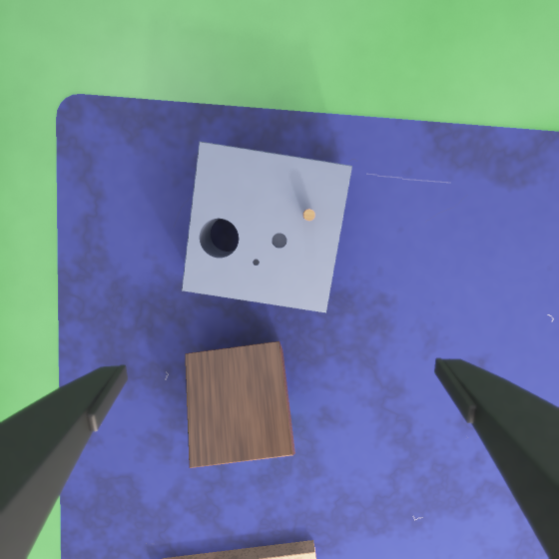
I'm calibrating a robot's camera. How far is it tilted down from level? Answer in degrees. 80
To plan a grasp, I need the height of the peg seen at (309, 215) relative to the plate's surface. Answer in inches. 0.5
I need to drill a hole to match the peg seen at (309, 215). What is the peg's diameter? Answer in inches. 0.3
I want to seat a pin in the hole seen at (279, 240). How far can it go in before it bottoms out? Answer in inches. 0.3
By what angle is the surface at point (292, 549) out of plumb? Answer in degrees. 1
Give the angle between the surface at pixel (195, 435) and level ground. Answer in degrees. 30
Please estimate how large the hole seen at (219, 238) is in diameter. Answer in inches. 1.0
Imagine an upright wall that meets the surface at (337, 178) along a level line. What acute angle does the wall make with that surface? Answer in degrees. 90
